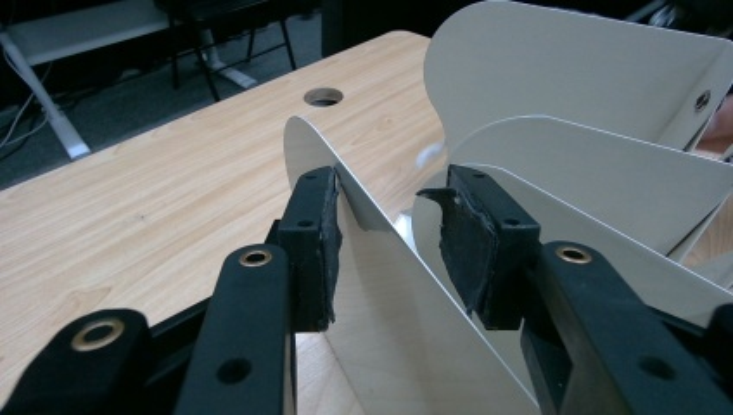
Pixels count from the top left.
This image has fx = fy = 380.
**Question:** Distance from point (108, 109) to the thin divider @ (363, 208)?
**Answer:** roughly 1943 millimeters

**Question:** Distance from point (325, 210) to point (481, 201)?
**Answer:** roughly 37 millimeters

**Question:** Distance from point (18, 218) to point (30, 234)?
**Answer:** roughly 27 millimeters

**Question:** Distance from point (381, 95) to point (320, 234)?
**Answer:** roughly 415 millimeters

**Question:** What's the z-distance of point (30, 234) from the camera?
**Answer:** roughly 303 millimeters

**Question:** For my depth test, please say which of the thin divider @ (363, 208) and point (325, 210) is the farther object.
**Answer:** the thin divider @ (363, 208)

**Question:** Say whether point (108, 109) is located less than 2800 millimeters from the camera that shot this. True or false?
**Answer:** true

